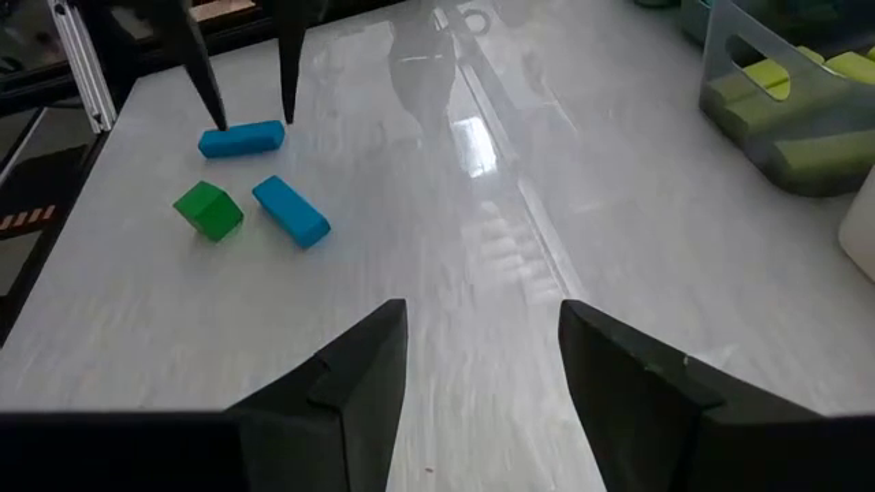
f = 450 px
The width of the green block located at x=205, y=205 is 4.1 centimeters.
From the lens, the green block located at x=205, y=205 is about 32.4 centimeters away.
